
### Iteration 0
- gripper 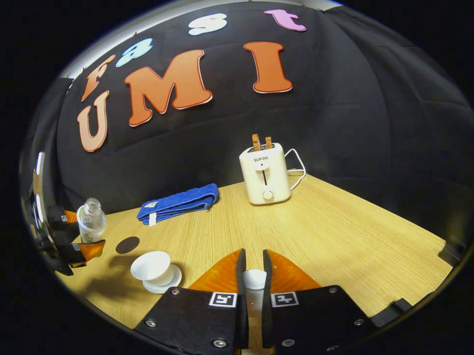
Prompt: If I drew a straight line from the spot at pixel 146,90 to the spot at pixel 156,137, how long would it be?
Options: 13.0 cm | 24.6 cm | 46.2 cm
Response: 24.6 cm

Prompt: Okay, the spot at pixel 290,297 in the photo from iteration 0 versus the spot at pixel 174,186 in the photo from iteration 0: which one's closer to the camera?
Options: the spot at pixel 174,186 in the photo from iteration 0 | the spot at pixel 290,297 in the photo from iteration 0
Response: the spot at pixel 290,297 in the photo from iteration 0

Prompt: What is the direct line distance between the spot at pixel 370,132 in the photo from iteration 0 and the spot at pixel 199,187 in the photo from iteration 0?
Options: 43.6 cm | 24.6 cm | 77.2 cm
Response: 77.2 cm


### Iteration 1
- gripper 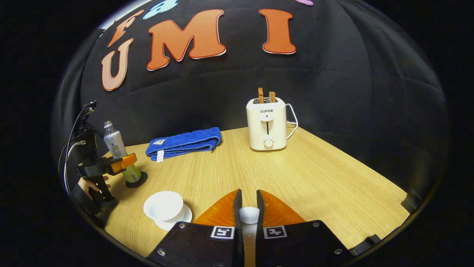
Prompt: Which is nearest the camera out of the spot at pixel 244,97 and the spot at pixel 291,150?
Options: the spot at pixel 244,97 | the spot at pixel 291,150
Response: the spot at pixel 291,150

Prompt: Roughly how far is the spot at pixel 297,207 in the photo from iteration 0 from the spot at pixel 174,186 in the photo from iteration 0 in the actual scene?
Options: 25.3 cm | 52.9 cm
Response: 52.9 cm


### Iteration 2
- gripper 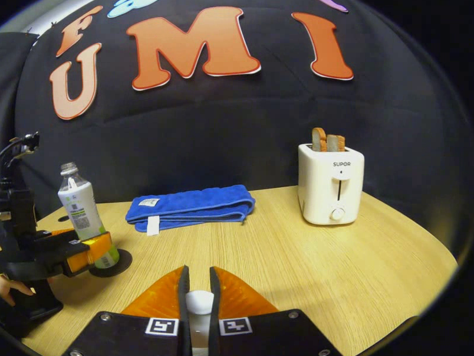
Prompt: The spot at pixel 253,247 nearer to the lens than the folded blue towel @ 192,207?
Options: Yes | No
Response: Yes

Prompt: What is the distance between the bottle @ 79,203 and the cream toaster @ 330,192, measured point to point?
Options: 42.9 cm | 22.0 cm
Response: 42.9 cm

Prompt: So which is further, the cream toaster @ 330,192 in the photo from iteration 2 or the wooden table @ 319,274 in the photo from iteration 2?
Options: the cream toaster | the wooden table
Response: the cream toaster

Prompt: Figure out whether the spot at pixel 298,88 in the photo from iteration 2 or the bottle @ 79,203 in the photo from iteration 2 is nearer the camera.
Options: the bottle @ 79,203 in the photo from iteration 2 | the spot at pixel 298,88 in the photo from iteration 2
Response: the bottle @ 79,203 in the photo from iteration 2

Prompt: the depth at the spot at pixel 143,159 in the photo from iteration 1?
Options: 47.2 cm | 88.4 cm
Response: 47.2 cm

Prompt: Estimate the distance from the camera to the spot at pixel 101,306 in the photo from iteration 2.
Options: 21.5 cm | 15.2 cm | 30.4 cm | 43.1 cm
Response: 15.2 cm

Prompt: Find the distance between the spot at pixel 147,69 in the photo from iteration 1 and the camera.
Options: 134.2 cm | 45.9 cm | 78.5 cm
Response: 45.9 cm

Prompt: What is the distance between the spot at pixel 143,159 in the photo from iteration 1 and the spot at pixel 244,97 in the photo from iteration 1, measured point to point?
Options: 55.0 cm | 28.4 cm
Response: 55.0 cm

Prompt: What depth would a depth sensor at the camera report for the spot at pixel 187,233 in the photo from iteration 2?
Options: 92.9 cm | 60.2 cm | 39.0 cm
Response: 39.0 cm

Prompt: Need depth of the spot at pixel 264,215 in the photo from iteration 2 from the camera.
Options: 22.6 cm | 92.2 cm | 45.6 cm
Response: 45.6 cm

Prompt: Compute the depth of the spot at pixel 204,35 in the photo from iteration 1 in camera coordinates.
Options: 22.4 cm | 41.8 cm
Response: 41.8 cm

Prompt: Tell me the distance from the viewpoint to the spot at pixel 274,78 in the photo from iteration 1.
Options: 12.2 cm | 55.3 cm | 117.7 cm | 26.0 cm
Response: 55.3 cm

